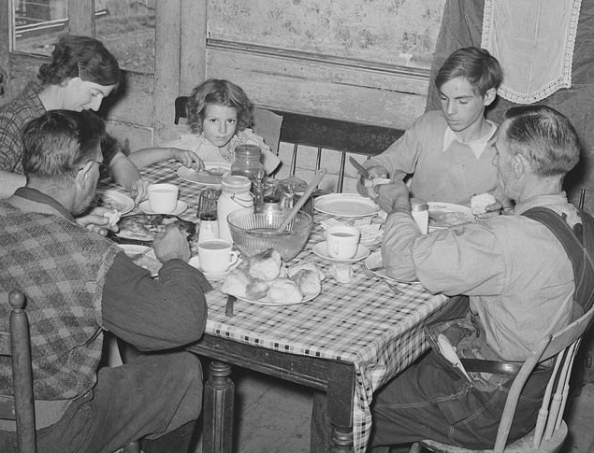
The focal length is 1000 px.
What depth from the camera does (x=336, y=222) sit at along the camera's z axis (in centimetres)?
368

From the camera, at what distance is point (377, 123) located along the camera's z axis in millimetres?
4778

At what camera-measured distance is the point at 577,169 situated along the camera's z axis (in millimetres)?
4174

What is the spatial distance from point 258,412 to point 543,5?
208cm

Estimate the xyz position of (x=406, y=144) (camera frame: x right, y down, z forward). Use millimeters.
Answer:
(469, -353, 4302)

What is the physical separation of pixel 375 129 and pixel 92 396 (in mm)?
2231

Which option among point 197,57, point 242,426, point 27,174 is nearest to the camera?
point 27,174

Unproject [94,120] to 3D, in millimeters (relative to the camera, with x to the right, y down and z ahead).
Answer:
(-582, -306, 2858)

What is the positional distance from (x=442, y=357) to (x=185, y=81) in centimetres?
253

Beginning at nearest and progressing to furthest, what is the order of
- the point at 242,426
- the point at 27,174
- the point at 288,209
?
1. the point at 27,174
2. the point at 288,209
3. the point at 242,426

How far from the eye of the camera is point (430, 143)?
168 inches

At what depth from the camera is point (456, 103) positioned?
4088 mm

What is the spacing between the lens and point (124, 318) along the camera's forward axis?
265 centimetres

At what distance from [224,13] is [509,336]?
8.49 feet

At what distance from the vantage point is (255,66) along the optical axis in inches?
196

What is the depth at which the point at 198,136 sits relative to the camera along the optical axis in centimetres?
453

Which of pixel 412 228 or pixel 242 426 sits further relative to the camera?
pixel 242 426

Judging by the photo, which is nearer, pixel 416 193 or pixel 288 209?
pixel 288 209

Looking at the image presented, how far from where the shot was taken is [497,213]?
3.79 meters

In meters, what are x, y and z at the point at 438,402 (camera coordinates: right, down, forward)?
(0.44, 0.54, 3.11)

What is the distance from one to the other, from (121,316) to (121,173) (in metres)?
1.50

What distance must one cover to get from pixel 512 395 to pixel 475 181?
144 centimetres

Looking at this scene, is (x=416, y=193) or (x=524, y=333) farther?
(x=416, y=193)
